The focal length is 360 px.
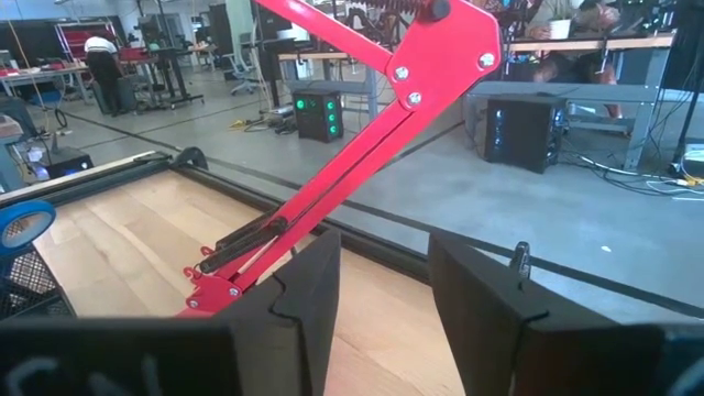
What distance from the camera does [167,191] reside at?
0.69 m

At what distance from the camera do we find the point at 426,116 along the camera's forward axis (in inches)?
7.39

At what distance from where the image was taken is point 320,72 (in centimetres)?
437.4

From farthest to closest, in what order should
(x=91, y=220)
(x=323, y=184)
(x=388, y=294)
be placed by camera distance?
1. (x=91, y=220)
2. (x=388, y=294)
3. (x=323, y=184)

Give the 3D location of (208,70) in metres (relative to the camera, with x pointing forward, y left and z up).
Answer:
(4.995, 2.022, 1.794)

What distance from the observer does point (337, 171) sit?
218mm

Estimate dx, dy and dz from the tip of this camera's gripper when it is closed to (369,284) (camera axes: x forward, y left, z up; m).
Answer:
(0.262, -0.007, -0.071)

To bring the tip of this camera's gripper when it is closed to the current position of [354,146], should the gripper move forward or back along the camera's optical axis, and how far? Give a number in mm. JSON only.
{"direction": "forward", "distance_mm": 100}

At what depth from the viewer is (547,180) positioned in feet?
8.70

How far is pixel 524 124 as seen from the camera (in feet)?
9.16

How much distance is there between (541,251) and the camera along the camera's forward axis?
1.89m

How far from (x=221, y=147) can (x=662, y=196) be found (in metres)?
3.74

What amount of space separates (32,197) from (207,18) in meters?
4.74

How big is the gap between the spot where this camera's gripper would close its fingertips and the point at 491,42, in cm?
12.4

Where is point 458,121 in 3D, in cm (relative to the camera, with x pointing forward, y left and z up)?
(397.3, -118.1, 85.8)

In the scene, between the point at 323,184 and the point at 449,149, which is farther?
the point at 449,149

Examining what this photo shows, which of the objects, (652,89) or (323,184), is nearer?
(323,184)

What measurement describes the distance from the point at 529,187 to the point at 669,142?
133.6cm

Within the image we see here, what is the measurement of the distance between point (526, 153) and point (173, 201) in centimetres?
280.0

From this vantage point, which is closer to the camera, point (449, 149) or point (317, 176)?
point (317, 176)

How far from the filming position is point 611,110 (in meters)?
2.93

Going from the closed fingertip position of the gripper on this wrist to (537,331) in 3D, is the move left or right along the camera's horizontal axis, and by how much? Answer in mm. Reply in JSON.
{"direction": "right", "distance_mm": 19}

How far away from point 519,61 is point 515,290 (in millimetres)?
3626

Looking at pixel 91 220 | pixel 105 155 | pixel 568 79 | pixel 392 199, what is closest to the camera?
pixel 91 220

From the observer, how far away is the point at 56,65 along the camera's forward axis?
4273 mm

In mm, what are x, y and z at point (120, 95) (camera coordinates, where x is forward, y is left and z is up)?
(4655, 3052, 1361)

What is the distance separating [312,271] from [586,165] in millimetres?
3359
